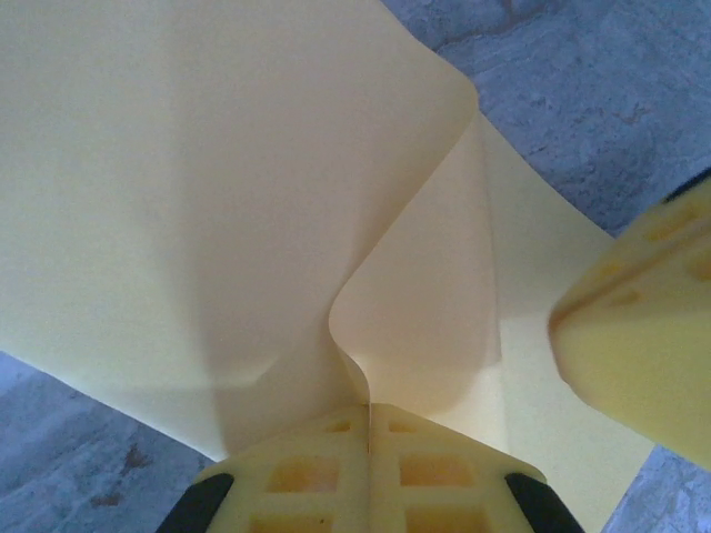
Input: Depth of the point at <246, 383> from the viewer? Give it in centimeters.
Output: 8.5 centimeters.
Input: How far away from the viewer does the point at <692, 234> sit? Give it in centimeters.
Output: 6.9 centimeters.
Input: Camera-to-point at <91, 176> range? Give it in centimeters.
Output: 7.3 centimeters.
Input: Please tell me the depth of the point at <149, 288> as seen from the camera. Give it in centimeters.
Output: 7.8 centimeters.
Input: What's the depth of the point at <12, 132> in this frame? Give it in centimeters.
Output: 6.9 centimeters.
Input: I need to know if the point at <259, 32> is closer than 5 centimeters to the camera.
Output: No.
